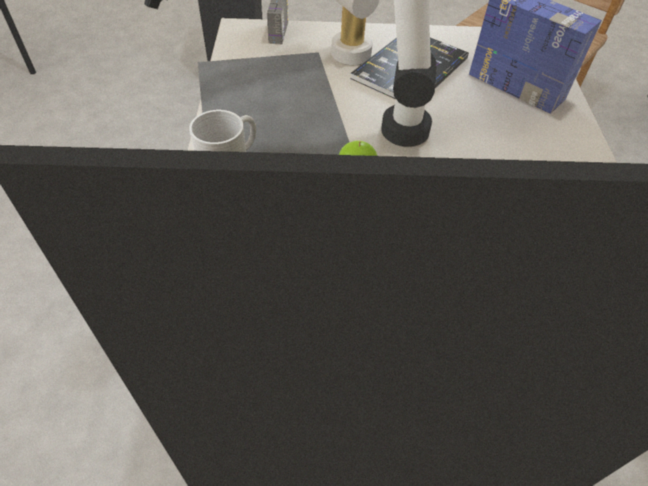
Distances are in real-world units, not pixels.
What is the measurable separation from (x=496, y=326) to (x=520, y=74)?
647 millimetres

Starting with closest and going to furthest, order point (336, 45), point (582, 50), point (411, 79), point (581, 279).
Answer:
point (581, 279) → point (411, 79) → point (582, 50) → point (336, 45)

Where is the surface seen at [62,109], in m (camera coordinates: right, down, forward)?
(-1.105, -0.564, 2.248)

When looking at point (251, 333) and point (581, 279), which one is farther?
point (251, 333)

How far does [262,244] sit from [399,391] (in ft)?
1.097

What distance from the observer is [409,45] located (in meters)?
0.814

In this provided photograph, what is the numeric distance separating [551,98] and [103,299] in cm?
86.6

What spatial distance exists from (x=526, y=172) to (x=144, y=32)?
267.7 centimetres

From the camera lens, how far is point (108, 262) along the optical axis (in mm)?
471

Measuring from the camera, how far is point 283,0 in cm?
112.6

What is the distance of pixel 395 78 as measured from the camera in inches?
33.91

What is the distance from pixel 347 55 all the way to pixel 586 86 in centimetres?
185.0

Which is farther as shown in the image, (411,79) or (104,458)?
(104,458)

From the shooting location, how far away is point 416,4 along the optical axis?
0.765 metres

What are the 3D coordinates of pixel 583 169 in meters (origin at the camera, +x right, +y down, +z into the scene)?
(0.193, -0.054, 0.395)

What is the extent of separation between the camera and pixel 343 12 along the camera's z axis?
1.046 meters

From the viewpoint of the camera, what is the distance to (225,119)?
849mm

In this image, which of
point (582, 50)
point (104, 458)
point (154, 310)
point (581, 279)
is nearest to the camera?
point (581, 279)

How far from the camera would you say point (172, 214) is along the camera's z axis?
0.421m

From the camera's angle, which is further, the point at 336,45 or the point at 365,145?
the point at 336,45

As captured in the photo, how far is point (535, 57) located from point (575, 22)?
0.279 ft

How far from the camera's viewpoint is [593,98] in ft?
7.911

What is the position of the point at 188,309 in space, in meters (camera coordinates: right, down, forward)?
(-0.136, 0.067, 0.532)
